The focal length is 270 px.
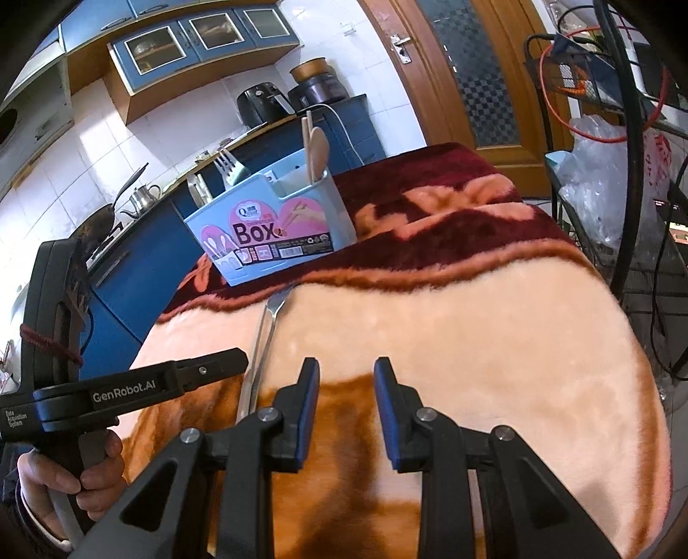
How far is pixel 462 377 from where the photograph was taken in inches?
4.84

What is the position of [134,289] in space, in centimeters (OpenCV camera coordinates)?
(-65.2, -2.9, 62.5)

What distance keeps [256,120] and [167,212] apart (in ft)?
2.407

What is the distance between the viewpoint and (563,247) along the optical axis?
143mm

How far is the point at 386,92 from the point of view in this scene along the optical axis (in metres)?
1.153

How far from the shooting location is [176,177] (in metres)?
1.015

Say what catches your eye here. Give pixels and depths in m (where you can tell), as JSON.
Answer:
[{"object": "black air fryer", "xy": [260, 102], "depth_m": 0.989}, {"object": "metal kettle", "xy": [143, 196], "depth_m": 0.872}, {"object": "wooden door", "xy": [465, 72]}, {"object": "plush blanket", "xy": [494, 344], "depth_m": 0.127}]

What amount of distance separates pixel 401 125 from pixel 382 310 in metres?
1.531

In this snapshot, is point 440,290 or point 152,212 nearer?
point 440,290

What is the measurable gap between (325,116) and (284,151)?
348mm

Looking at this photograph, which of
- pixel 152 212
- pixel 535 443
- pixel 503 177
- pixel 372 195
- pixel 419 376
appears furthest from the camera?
pixel 152 212

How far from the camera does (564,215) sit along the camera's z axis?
0.472 m

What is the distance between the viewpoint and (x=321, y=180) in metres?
0.243

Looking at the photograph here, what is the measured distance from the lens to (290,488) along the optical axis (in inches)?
4.46

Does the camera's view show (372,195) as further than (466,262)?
Yes

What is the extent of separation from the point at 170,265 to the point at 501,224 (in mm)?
871

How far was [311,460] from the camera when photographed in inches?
4.82

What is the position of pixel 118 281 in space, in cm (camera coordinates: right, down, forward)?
(-68.7, -5.2, 57.8)
